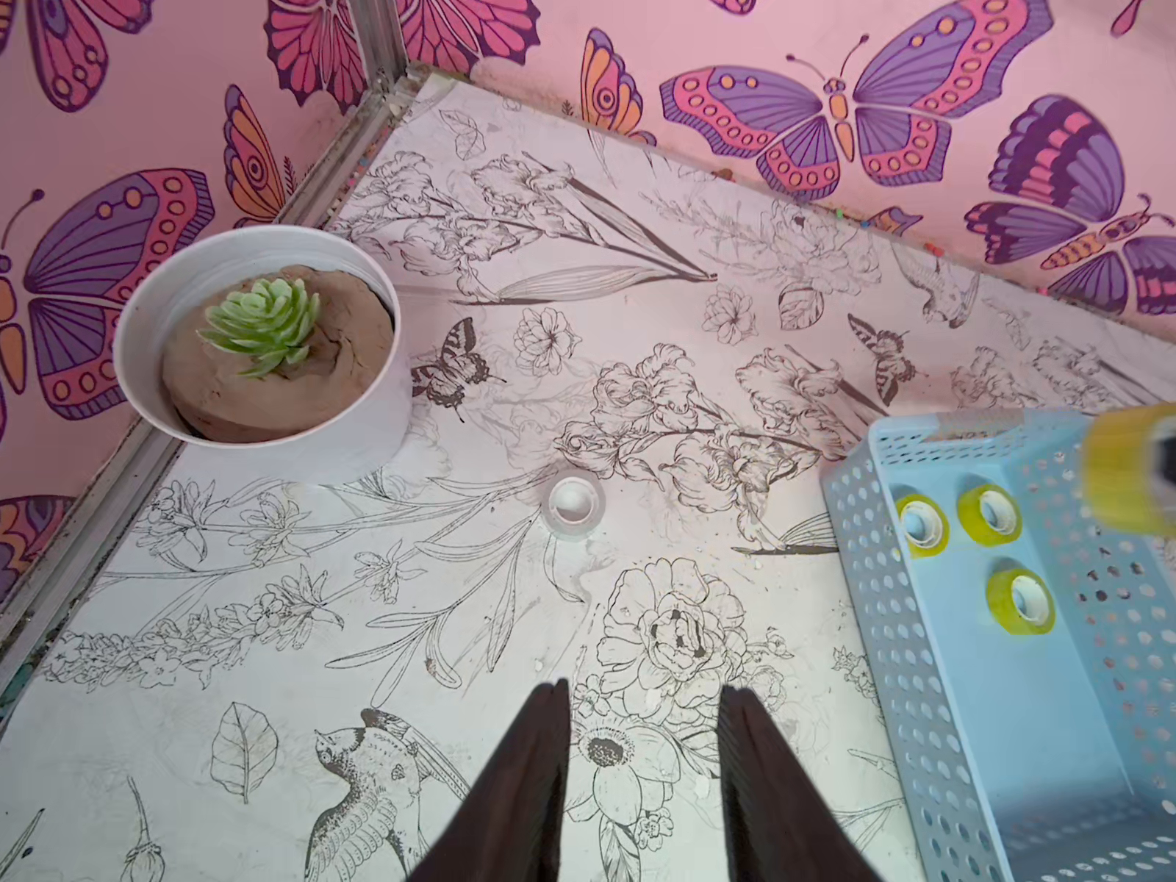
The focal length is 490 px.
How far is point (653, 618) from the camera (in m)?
0.353
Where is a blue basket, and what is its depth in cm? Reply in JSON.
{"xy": [1079, 766], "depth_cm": 37.0}
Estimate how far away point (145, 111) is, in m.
0.327
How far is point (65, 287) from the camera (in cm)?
30.6
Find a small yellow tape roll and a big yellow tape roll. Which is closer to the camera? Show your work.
Small yellow tape roll: pixel (1020, 598), depth ~ 41.5 cm
Big yellow tape roll: pixel (1128, 494), depth ~ 17.4 cm
Depths: 17.4 < 41.5
Closer to the camera: big yellow tape roll
